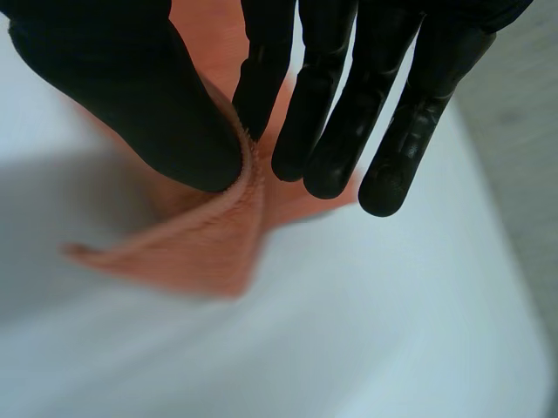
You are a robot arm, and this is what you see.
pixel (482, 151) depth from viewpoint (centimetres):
59.0
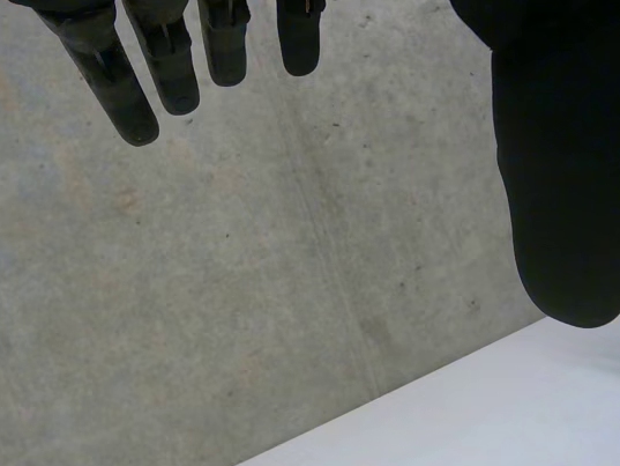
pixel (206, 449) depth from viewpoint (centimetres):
64.1
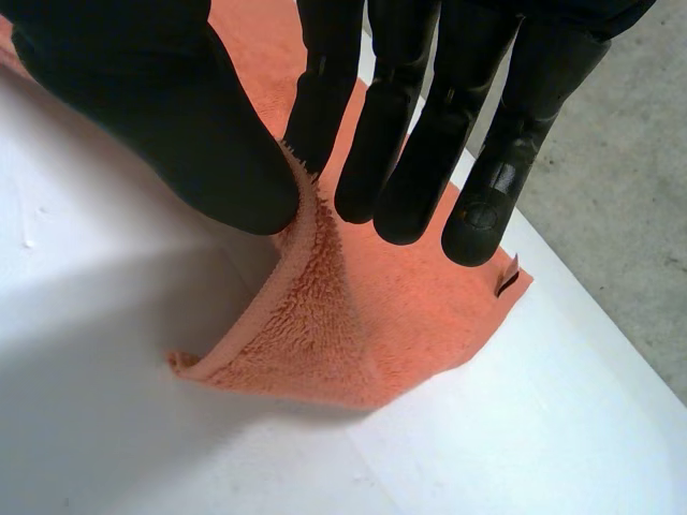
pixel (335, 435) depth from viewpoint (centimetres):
19.1
